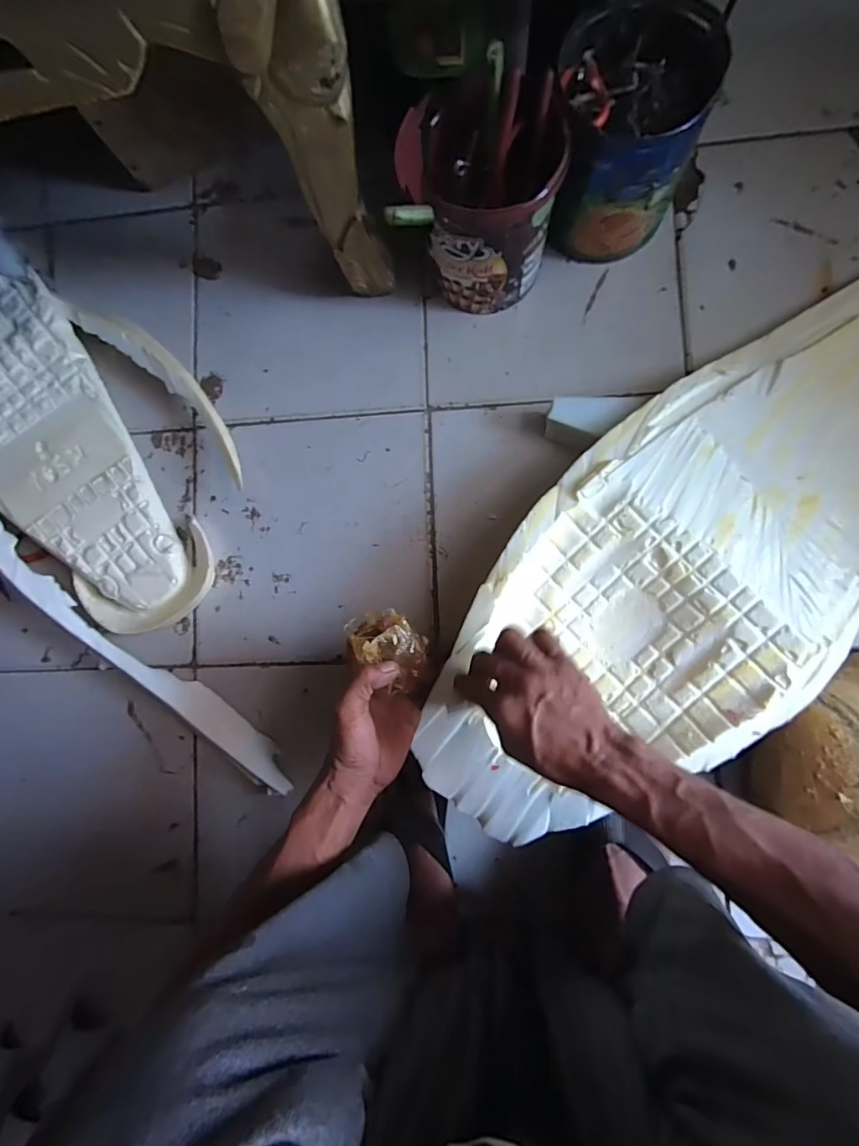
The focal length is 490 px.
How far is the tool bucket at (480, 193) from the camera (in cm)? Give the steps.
Edges: (480, 72), (480, 315)
Real size ≈ 25.7 cm
Apparent size = 315 - 72 = 243 px
Distance = focal length × real size / apparent size = 490 × 25.7 / 243 = 51.8 cm
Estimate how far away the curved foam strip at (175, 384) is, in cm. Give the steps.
Edges: (56, 297), (243, 482)
Real size ≈ 32.6 cm
Apparent size = √((243 - 56)² + (482 - 297)²) = 263 px
Distance = focal length × real size / apparent size = 490 × 32.6 / 263 = 60.7 cm
